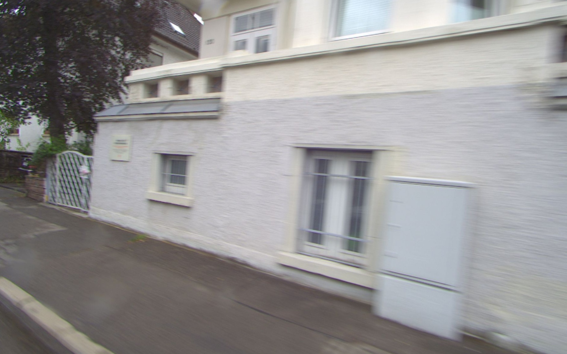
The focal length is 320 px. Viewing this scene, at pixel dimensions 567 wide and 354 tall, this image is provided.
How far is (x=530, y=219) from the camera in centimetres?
286

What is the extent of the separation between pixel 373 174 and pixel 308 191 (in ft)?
3.04

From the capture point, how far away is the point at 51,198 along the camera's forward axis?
826 cm

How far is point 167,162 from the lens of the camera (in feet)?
19.6

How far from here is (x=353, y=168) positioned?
4025 mm

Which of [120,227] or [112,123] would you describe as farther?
[112,123]

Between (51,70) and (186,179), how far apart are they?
6.17m

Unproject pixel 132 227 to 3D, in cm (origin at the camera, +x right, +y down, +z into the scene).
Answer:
(-292, 95, 616)

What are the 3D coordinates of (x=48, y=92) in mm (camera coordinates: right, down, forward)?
(-5612, -1939, 7793)

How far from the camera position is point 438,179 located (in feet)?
10.8

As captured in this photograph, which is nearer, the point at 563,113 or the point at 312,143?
the point at 563,113

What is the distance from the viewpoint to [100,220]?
679cm

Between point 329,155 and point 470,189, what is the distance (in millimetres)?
1794

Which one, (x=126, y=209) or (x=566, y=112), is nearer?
(x=566, y=112)

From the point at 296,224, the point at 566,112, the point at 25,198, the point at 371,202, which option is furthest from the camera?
the point at 25,198

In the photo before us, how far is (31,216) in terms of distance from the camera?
6.67 metres

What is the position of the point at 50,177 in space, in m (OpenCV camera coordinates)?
(-5.95, 0.03, 8.26)

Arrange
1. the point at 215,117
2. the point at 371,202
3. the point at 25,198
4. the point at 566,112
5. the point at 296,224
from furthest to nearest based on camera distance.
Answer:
1. the point at 25,198
2. the point at 215,117
3. the point at 296,224
4. the point at 371,202
5. the point at 566,112

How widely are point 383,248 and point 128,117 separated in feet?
17.8

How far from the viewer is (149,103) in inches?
245

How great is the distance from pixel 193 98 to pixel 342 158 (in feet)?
9.72

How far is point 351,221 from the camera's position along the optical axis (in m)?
4.21

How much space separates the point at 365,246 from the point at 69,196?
334 inches
